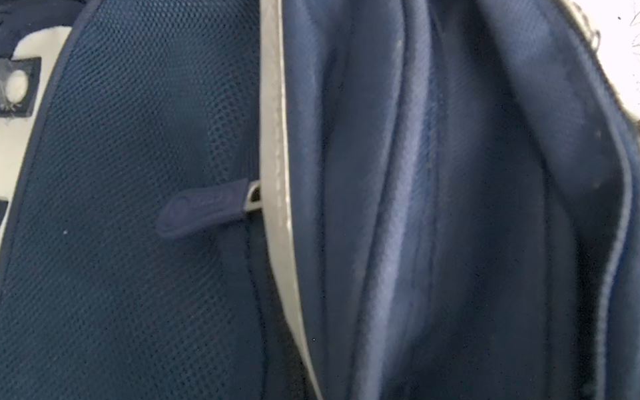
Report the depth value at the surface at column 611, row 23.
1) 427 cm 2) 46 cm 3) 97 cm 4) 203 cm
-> 2
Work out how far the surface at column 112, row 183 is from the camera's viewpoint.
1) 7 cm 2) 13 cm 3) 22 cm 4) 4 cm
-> 2
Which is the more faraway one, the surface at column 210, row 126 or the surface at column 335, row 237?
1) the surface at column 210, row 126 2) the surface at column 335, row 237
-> 1
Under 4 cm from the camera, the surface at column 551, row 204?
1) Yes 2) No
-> 2
